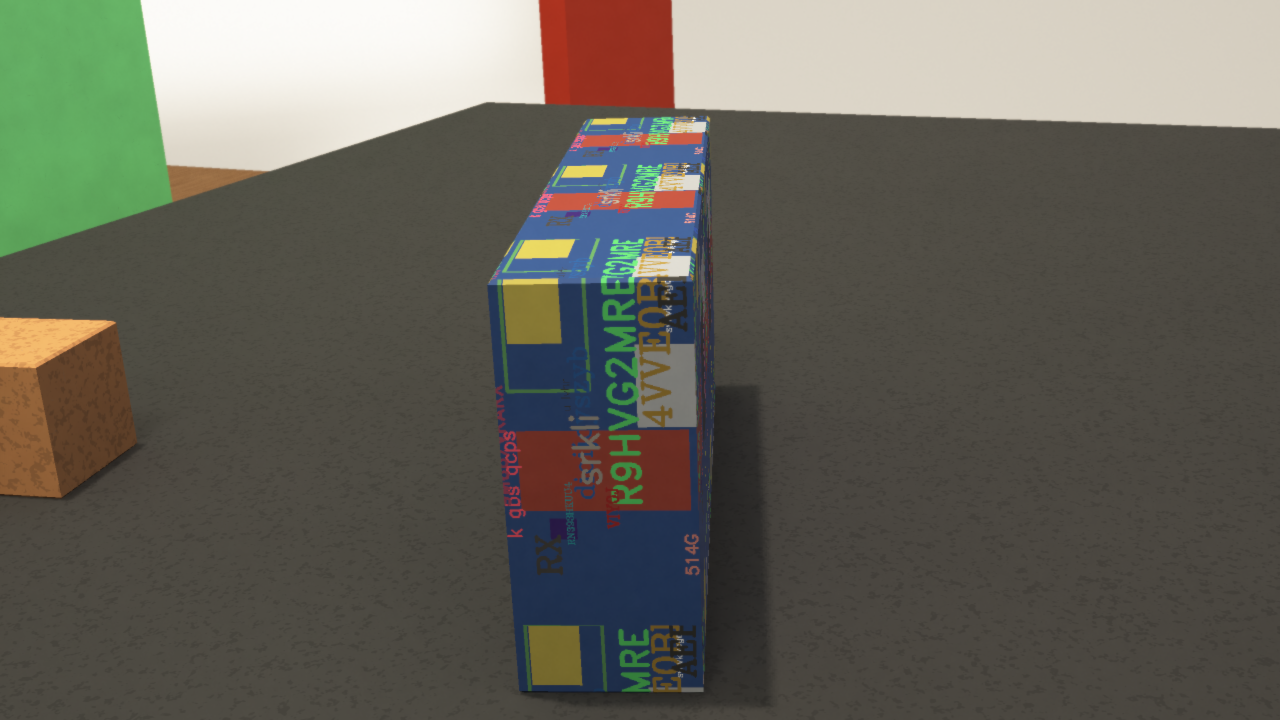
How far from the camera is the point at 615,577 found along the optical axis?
0.889 feet

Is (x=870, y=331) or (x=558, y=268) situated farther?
(x=870, y=331)

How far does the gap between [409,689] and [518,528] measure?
46 mm

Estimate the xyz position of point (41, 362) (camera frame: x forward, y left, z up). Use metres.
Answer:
(0.371, 0.163, -0.001)

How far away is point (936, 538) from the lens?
34.0 centimetres

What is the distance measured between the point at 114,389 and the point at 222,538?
0.078 metres

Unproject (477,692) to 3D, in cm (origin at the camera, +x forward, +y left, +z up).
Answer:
(28.3, 3.4, -6.9)

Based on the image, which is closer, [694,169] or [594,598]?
[594,598]

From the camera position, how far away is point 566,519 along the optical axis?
26.7 cm

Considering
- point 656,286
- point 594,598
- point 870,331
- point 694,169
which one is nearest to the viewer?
point 656,286

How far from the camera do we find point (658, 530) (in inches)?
10.51

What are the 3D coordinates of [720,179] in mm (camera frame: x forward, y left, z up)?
(745, -44, 99)

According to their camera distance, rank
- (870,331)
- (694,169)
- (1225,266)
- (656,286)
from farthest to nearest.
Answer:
1. (1225,266)
2. (870,331)
3. (694,169)
4. (656,286)

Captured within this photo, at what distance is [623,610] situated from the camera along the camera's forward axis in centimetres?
27.4

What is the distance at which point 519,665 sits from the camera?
0.279 metres

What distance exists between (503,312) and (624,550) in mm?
54

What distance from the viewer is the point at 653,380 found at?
0.256 metres

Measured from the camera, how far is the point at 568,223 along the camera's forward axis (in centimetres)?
29.1

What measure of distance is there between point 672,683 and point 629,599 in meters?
0.021

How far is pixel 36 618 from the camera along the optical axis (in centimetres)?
31.9

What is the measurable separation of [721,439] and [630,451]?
14.5 centimetres
